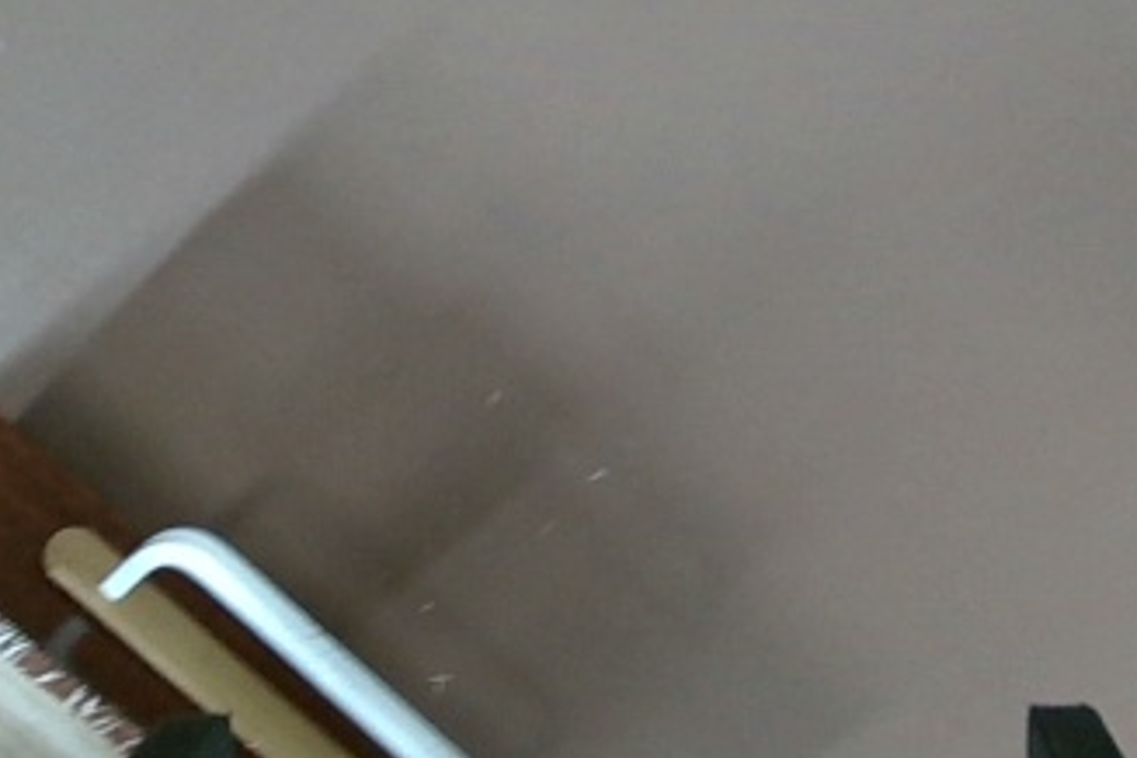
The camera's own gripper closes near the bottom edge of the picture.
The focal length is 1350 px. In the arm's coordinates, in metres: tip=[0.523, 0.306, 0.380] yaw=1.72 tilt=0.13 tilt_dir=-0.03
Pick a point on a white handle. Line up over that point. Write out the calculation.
White handle: at (192, 551)
Spot straight below the gripper: (706, 160)
Gap right in the image ≈ -0.156 m
Gap up in the image ≈ -0.094 m
Image right, in the arm's axes = (cos(yaw), sin(yaw)) = (cos(1.72), sin(1.72)) = (-0.149, 0.989)
Image up, in the arm's axes = (-sin(yaw), cos(yaw)) = (-0.989, -0.149)
Move = gap right · image right + gap up · image up = -0.156 · (-0.149, 0.989) + (-0.094) · (-0.989, -0.149) = (0.116, -0.140) m
Target = tip + move = (0.523, 0.306) + (0.116, -0.140) = (0.639, 0.166) m
Distance to move = √(0.116² + (-0.140)²) = 0.182 m
Lined up to begin with (within 0.02 m)? 0.182 ≥ 0.02, so no
